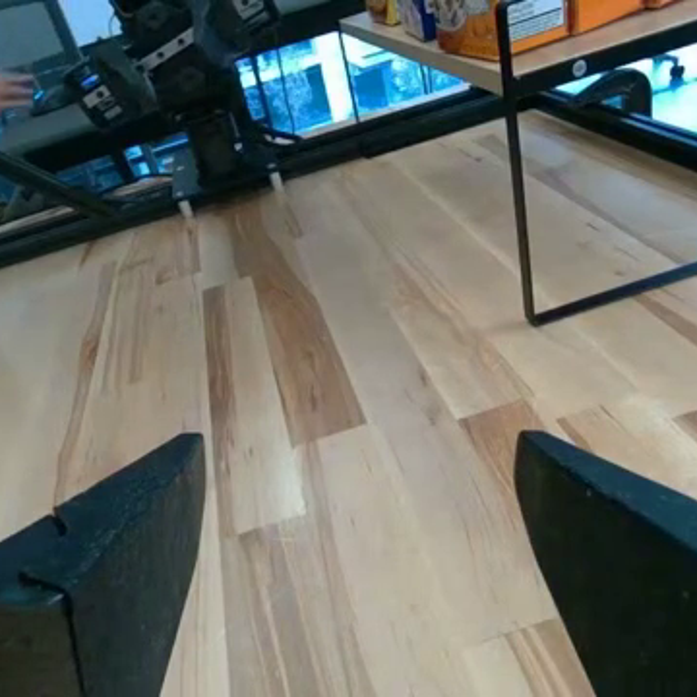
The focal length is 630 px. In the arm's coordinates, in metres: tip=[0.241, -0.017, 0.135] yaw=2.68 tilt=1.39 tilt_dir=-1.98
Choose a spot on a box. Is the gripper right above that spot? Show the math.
Box: pixel (457, 37)
Going straight down, the gripper lands: below the image
Error right in the image ≈ 0.081 m
Error up in the image ≈ 0.320 m
Image right, in the arm's axes = (cos(yaw), sin(yaw)) = (cos(2.68), sin(2.68)) = (-0.895, 0.445)
Image up, in the arm's axes = (-sin(yaw), cos(yaw)) = (-0.445, -0.895)
Move = error right · image right + error up · image up = 0.081 · (-0.895, 0.445) + 0.320 · (-0.445, -0.895) = (-0.215, -0.250) m
New position = tip + move = (0.241, -0.017) + (-0.215, -0.250) = (0.026, -0.267) m
Distance to move = √((-0.215)² + (-0.250)²) = 0.330 m
Lined up (within 0.02 m)? 0.330 ≥ 0.02, so no
